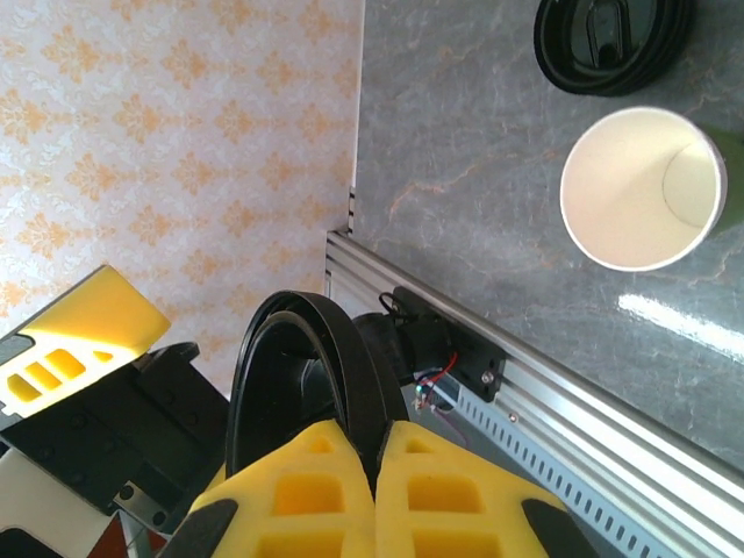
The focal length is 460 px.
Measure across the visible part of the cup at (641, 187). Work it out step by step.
Actual span ≈ 8.6 cm
Edges: (581, 248), (700, 129)
Apparent span = sqrt((700 - 581)^2 + (248 - 129)^2) = 168 px
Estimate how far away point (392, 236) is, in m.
0.639
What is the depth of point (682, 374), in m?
0.345
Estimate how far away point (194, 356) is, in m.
0.232
